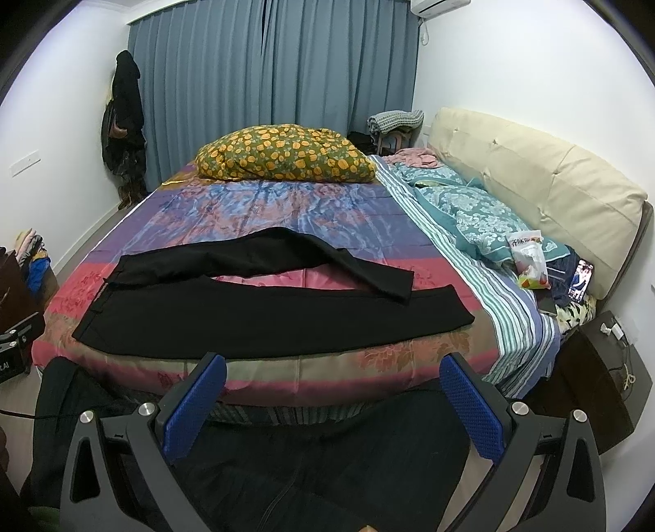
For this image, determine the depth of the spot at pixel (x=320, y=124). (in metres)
2.143 m
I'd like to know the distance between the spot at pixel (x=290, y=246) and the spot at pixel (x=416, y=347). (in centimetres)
39.2 cm
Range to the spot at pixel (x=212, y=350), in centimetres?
40.8 cm
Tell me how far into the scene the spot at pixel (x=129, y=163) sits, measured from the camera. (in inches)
68.0 in
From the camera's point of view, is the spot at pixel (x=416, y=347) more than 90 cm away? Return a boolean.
false
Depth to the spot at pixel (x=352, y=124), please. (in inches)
89.6 in
